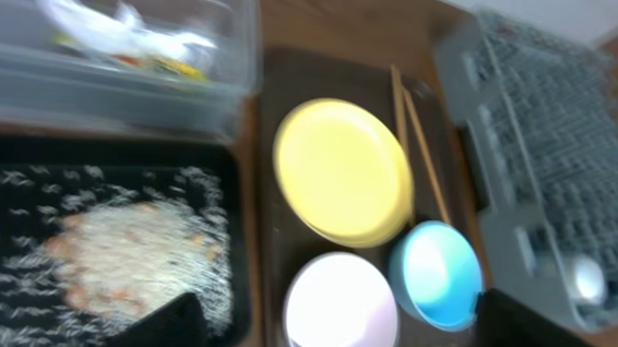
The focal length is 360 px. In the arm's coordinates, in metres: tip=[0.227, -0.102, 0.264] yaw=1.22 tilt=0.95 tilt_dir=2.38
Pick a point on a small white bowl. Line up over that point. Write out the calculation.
Small white bowl: at (340, 312)
Going straight down, the gripper lands at: (189, 320)
Gap right in the image ≈ 0.147 m
Gap up in the image ≈ 0.010 m
Image right, in the arm's axes = (cos(yaw), sin(yaw)) = (cos(1.22), sin(1.22)) = (0.344, 0.939)
Image up, in the arm's axes = (-sin(yaw), cos(yaw)) = (-0.939, 0.344)
Move = gap right × image right + gap up × image up = 0.147 × (0.344, 0.939) + 0.010 × (-0.939, 0.344) = (0.041, 0.141) m
New position = tip + move = (0.227, -0.102) + (0.041, 0.141) = (0.268, 0.039) m
Length of the move = √(0.041² + 0.141²) = 0.147 m
Lined up before moving (within 0.02 m)? 0.147 ≥ 0.02, so no
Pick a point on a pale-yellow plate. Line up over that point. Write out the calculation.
Pale-yellow plate: at (340, 160)
Going straight down, the gripper lands at: (189, 320)
Gap right in the image ≈ 0.149 m
Gap up in the image ≈ 0.191 m
Image right, in the arm's axes = (cos(yaw), sin(yaw)) = (cos(1.22), sin(1.22)) = (0.344, 0.939)
Image up, in the arm's axes = (-sin(yaw), cos(yaw)) = (-0.939, 0.344)
Move = gap right × image right + gap up × image up = 0.149 × (0.344, 0.939) + 0.191 × (-0.939, 0.344) = (-0.128, 0.206) m
New position = tip + move = (0.227, -0.102) + (-0.128, 0.206) = (0.099, 0.104) m
Length of the move = √((-0.128)² + 0.206²) = 0.243 m
Lined up before moving (within 0.02 m)? 0.243 ≥ 0.02, so no
